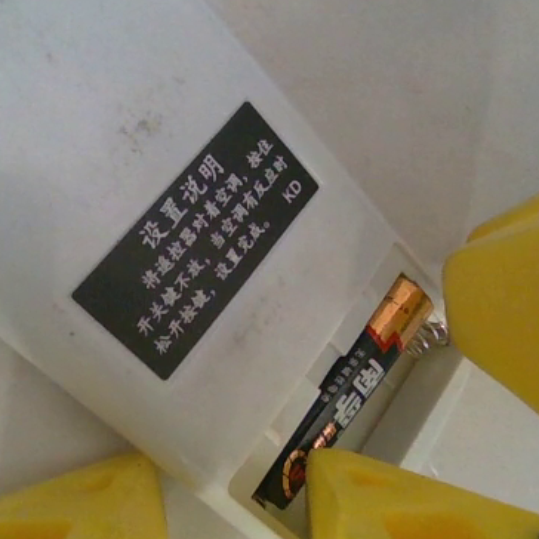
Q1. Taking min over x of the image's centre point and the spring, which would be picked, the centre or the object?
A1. the centre

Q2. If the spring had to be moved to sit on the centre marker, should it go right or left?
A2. left

